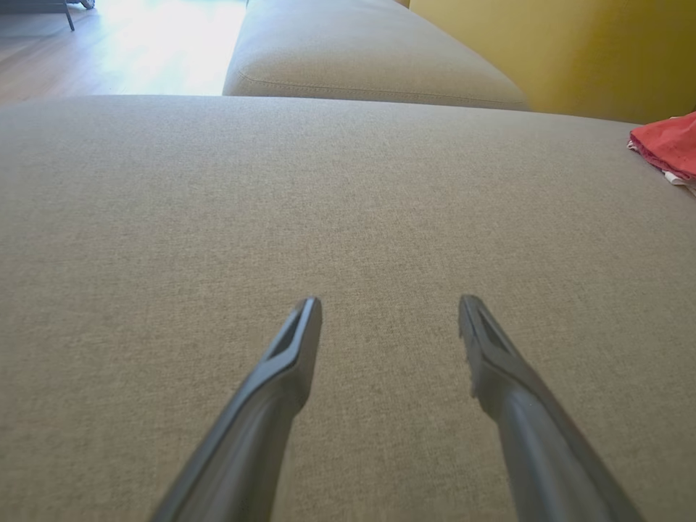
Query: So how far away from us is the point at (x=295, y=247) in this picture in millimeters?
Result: 210 mm
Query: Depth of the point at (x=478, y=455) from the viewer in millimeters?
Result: 140 mm
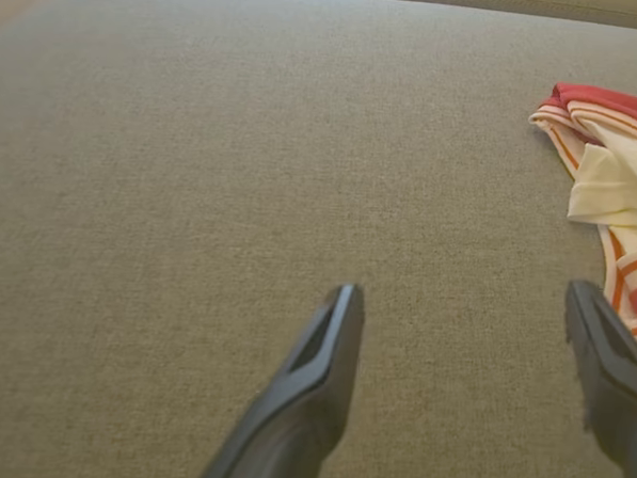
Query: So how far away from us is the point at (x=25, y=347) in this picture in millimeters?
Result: 205 mm
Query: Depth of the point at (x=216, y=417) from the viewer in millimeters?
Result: 184 mm
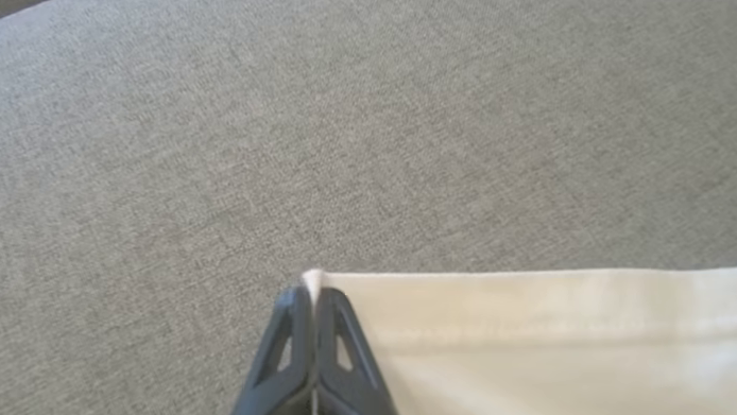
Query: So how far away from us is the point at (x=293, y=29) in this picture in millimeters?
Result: 160 mm
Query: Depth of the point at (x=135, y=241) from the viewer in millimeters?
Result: 125 mm
